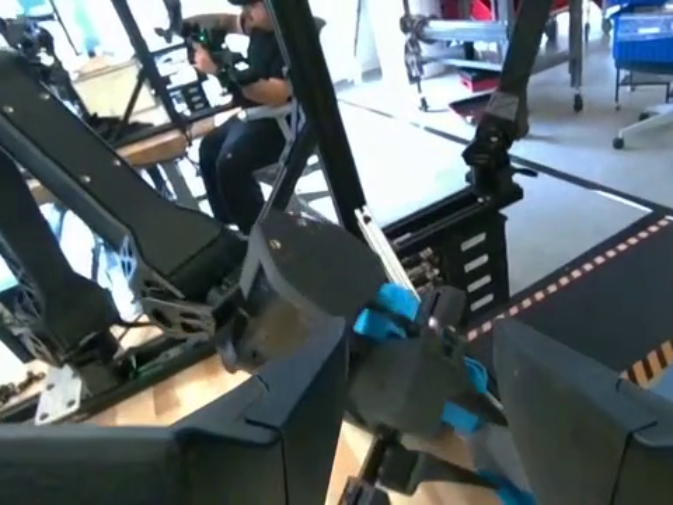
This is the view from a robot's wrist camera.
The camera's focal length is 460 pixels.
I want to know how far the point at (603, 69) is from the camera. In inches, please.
About 129.3 in.
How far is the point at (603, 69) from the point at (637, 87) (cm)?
About 52.8 cm.
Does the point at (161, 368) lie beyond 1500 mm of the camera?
No.
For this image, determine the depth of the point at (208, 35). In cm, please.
About 170.9 cm.
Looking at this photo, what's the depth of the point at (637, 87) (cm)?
About 285.0 cm.
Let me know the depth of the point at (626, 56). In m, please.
About 1.915 m.
